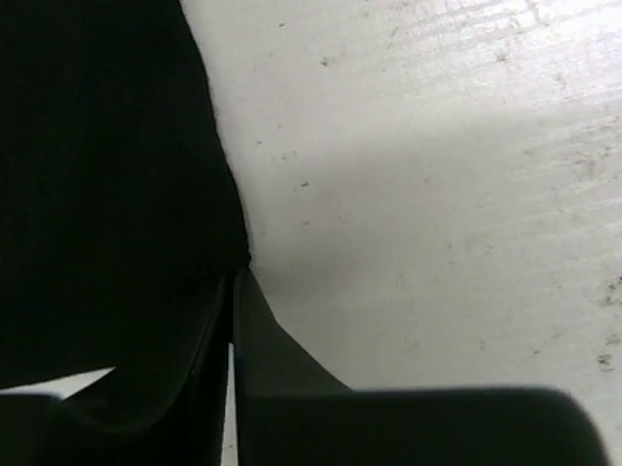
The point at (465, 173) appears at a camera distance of 13.3 centimeters.
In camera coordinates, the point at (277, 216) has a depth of 14.6 centimeters.
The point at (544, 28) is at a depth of 12.3 centimeters.
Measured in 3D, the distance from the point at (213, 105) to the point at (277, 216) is 3.1 centimeters.
